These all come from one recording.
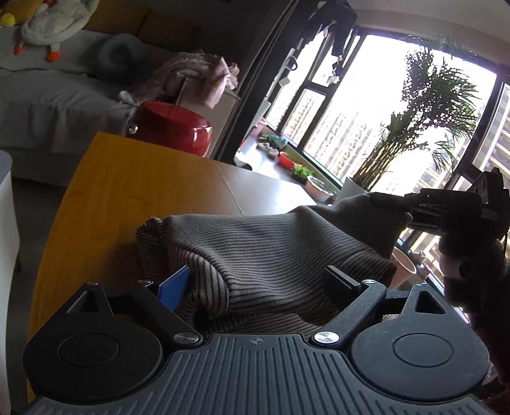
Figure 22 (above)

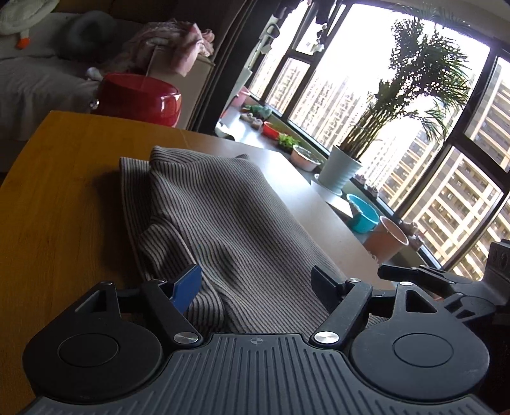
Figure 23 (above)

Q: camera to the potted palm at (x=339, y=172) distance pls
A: about 1.98 m
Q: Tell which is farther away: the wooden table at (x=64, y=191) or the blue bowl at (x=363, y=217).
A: the blue bowl
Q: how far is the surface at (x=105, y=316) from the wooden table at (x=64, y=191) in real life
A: about 0.21 m
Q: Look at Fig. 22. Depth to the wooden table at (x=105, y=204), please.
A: about 0.25 m
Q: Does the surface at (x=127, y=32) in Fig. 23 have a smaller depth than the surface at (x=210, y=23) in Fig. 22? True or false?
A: true
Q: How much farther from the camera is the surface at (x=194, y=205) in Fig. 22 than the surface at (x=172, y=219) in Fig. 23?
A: 0.16 m
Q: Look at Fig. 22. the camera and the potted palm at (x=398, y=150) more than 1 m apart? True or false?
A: true
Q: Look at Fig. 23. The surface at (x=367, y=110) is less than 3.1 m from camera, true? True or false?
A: true
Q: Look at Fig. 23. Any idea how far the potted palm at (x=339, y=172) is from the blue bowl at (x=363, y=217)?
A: about 0.49 m
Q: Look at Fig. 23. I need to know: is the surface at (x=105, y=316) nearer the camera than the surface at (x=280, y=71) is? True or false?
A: true
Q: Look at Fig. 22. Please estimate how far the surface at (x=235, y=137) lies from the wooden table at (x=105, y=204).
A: about 1.42 m
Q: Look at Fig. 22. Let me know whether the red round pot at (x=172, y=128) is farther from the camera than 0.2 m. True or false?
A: true
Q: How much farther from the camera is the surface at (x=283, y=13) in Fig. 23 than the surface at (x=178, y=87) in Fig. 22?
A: 1.65 m
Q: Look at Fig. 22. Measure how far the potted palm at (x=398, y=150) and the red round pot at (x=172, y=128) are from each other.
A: about 1.95 m
